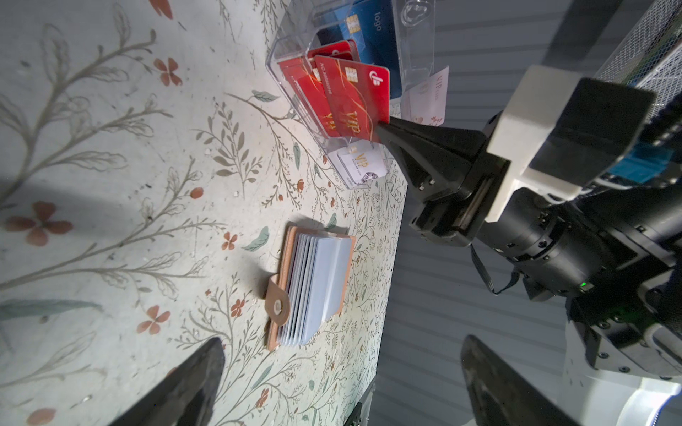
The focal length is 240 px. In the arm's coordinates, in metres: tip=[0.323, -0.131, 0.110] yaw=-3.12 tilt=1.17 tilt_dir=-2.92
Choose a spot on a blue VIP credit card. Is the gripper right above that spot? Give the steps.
Blue VIP credit card: at (368, 15)
Where the gripper would land: (175, 292)
Error right in the picture ~ 0.115 m
Error up in the picture ~ 0.153 m
Picture right, in the arm's axes = (cos(yaw), sin(yaw)) = (cos(-3.12), sin(-3.12)) = (-1.000, -0.022)
Picture up, in the arm's axes = (-sin(yaw), cos(yaw)) = (0.022, -1.000)
Move = error right * picture right + error up * picture up = 0.115 * (-1.000, -0.022) + 0.153 * (0.022, -1.000) = (-0.112, -0.156) m
Target = tip + move = (0.323, -0.131) + (-0.112, -0.156) = (0.211, -0.287) m
Distance to move = sqrt((-0.112)**2 + (-0.156)**2) = 0.192 m
Lined up (within 0.02 m)? 0.192 >= 0.02, so no
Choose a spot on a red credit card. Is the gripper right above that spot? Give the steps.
Red credit card: at (353, 82)
Where the gripper would land: (175, 292)
Error right in the picture ~ 0.106 m
Error up in the picture ~ 0.112 m
Picture right, in the arm's axes = (cos(yaw), sin(yaw)) = (cos(-3.12), sin(-3.12)) = (-1.000, -0.022)
Picture up, in the arm's axes = (-sin(yaw), cos(yaw)) = (0.022, -1.000)
Move = error right * picture right + error up * picture up = 0.106 * (-1.000, -0.022) + 0.112 * (0.022, -1.000) = (-0.104, -0.114) m
Target = tip + move = (0.323, -0.131) + (-0.104, -0.114) = (0.219, -0.245) m
Distance to move = sqrt((-0.104)**2 + (-0.114)**2) = 0.154 m
Lined up (within 0.02 m)? 0.154 >= 0.02, so no
